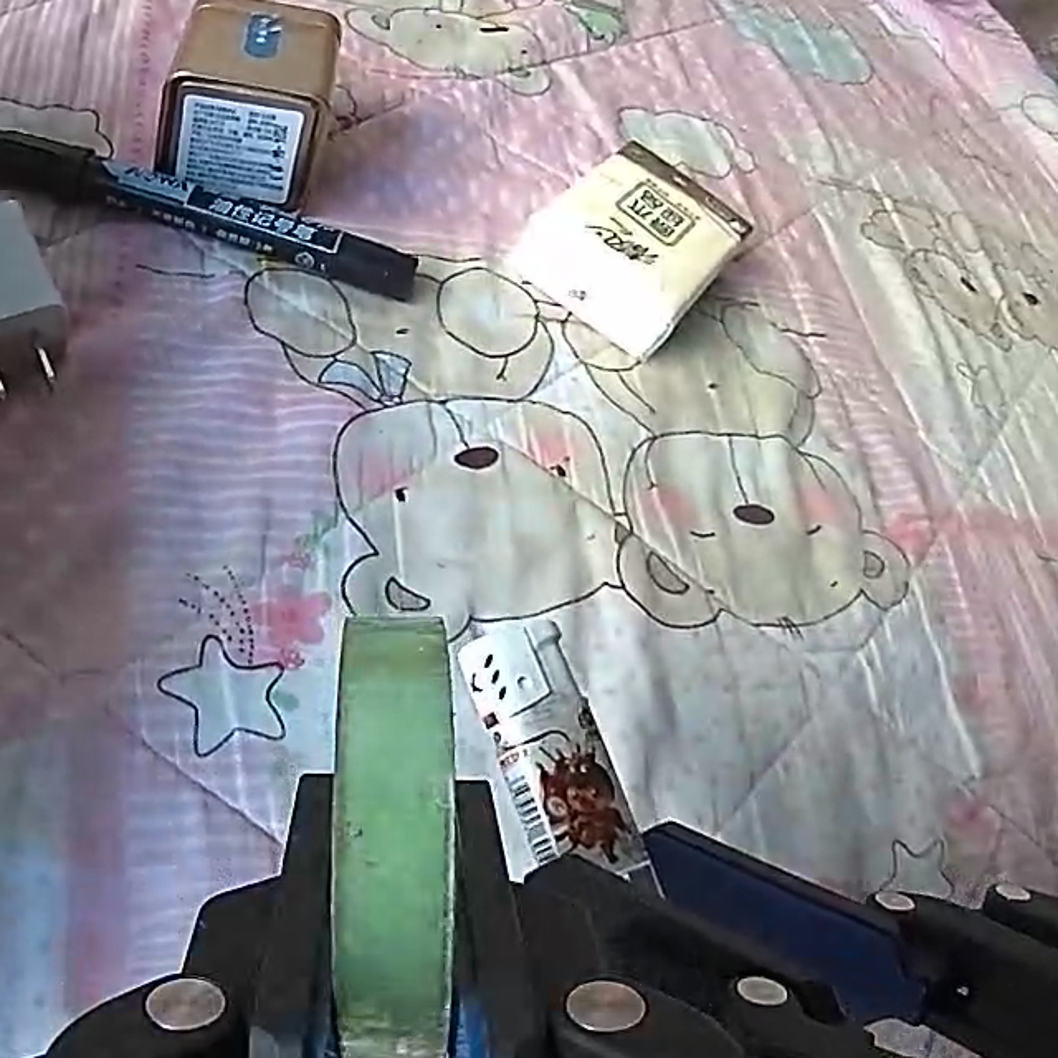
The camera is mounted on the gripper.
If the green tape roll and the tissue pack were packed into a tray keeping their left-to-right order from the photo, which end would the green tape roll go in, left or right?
Left.

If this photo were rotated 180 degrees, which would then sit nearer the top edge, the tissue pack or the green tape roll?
The green tape roll.

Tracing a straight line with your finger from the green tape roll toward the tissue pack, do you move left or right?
Right.

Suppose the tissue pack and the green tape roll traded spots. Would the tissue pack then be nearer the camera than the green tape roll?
Yes.

